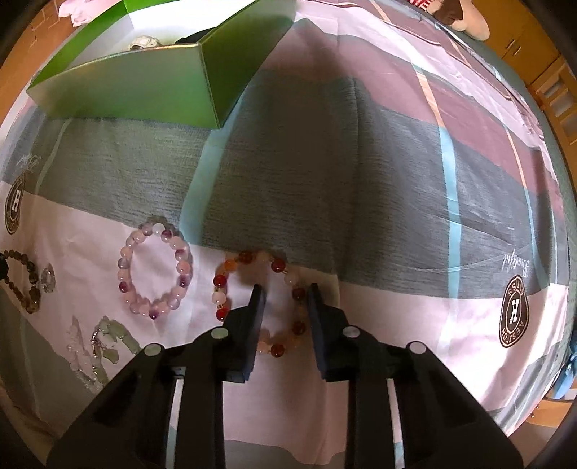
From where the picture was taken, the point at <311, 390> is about 0.112 m away.
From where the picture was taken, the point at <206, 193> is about 0.130 m away.
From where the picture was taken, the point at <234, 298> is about 0.120 m away.
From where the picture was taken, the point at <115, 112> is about 0.124 m away.
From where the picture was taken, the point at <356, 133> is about 0.147 m away.
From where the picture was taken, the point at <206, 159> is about 0.134 m away.
